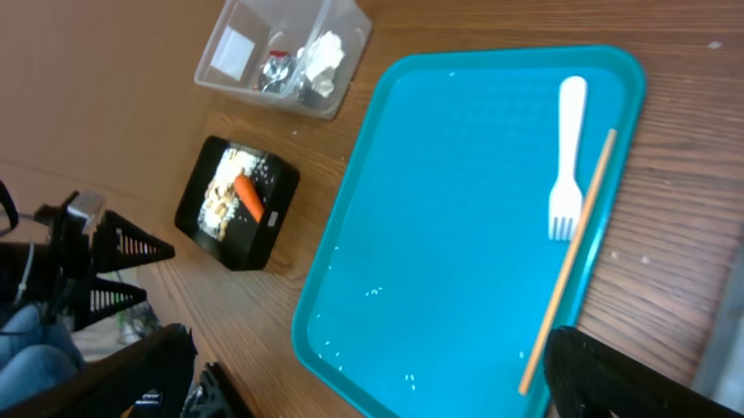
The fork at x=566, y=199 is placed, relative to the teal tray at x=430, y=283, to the right in this shot.
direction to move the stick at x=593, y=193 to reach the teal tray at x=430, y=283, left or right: left
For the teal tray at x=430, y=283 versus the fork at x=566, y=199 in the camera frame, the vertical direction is down.
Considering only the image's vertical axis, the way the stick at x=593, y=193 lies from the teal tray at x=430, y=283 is up.
